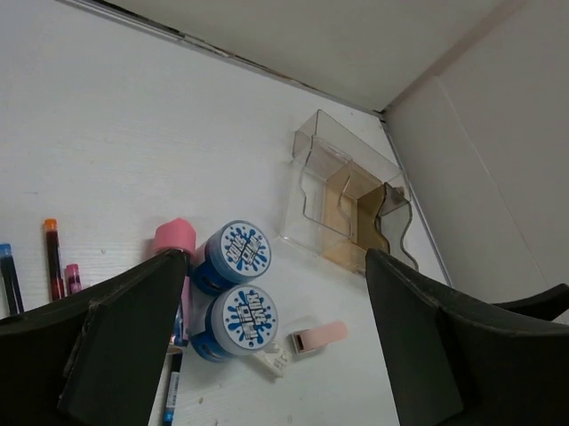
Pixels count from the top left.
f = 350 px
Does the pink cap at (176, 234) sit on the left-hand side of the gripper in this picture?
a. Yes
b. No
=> a
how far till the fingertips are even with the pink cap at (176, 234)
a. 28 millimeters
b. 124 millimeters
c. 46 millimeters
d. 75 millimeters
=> b
